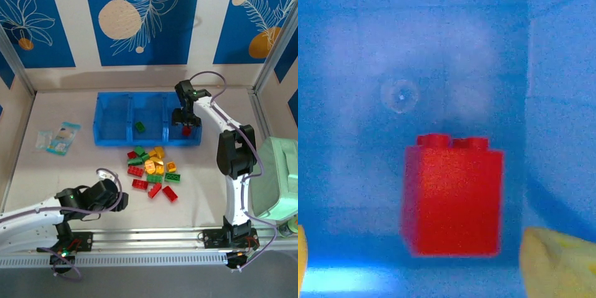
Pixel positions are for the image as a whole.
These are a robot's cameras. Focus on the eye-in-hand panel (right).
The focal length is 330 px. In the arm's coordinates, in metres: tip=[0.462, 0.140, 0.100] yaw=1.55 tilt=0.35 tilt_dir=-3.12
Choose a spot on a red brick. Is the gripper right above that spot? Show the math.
Red brick: pixel (453, 195)
Where the gripper would land: (415, 200)
Gap right in the picture ≈ 0.014 m
Gap up in the picture ≈ 0.001 m
Picture right, in the arm's axes = (cos(yaw), sin(yaw)) = (cos(1.55), sin(1.55)) = (0.021, 1.000)
Picture up, in the arm's axes = (-sin(yaw), cos(yaw)) = (-1.000, 0.021)
Move = gap right × picture right + gap up × picture up = 0.014 × (0.021, 1.000) + 0.001 × (-1.000, 0.021) = (-0.001, 0.014) m
Target = tip + move = (0.462, 0.140) + (-0.001, 0.014) = (0.461, 0.154) m
Distance to move = √((-0.001)² + 0.014²) = 0.014 m
Lined up (within 0.02 m)? 0.014 < 0.02, so yes
